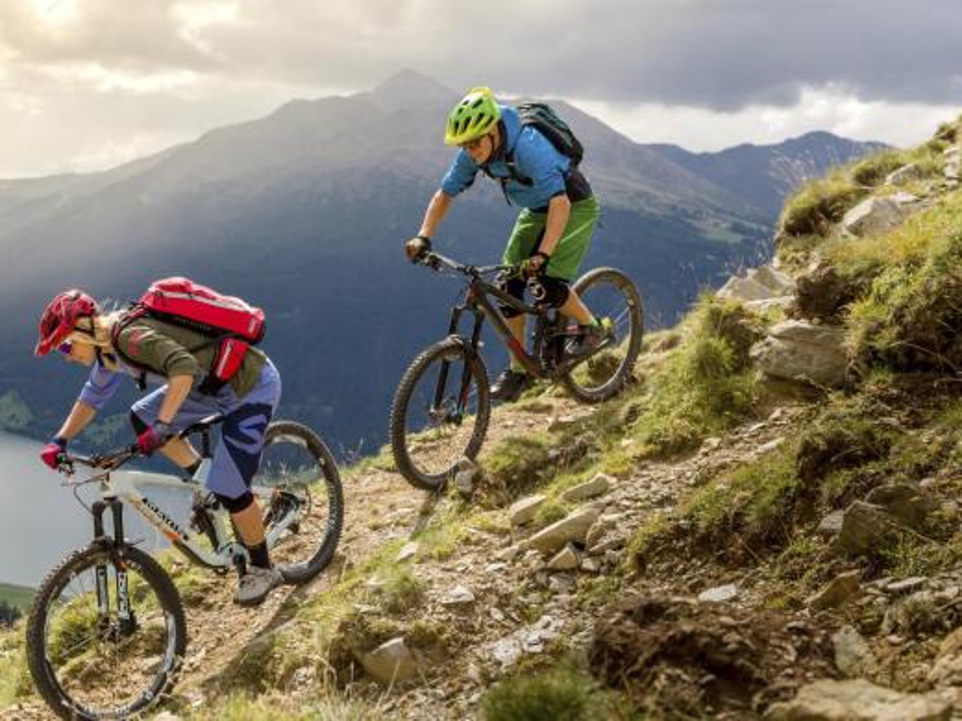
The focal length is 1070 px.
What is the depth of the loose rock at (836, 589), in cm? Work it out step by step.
Opposite edges: (805, 604), (861, 579)
Physical size ≈ 34.3 cm
Size in the image = sqrt((861 - 805)^2 + (604 - 579)^2) = 61 px
Depth = focal length * physical size / size in the image = 1070 * 34.3 / 61 = 601.7 cm
